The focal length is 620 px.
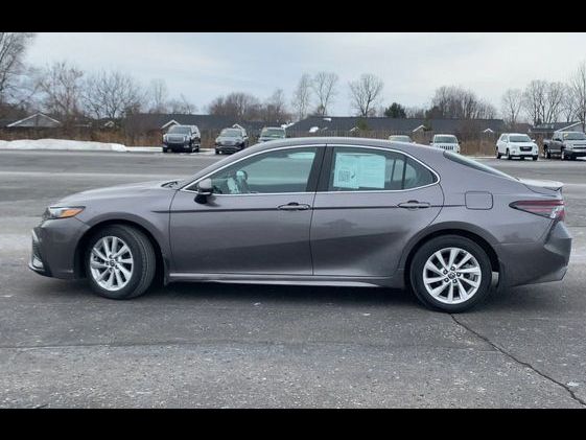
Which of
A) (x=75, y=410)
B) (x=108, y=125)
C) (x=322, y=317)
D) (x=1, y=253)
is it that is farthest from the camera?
(x=108, y=125)

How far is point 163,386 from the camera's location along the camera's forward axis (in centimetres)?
389

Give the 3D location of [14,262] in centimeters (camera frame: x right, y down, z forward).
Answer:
(-340, 52, 750)

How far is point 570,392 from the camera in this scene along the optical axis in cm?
390

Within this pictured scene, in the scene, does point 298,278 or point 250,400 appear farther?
point 298,278

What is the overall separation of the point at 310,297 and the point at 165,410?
276 cm

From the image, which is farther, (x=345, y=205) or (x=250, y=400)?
(x=345, y=205)

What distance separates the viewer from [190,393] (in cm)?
380

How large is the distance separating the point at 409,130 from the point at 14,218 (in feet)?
237

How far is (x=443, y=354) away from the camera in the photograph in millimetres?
4578

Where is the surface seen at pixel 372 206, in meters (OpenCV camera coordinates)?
(0.73, -0.12, 5.67)

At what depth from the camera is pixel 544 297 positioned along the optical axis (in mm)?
6322

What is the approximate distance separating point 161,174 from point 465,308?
55.8ft

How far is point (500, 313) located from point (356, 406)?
103 inches

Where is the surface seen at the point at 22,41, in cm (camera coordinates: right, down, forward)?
(-2629, -1736, 5980)

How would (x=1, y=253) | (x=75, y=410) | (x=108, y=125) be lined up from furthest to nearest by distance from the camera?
(x=108, y=125), (x=1, y=253), (x=75, y=410)

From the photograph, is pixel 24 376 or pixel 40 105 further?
pixel 40 105

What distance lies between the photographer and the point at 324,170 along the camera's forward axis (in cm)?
582

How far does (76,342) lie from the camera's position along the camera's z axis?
4.73m

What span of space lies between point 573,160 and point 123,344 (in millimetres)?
39824

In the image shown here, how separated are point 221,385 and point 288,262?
1949mm

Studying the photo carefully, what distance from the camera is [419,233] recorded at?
221 inches

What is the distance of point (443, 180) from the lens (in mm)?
5759
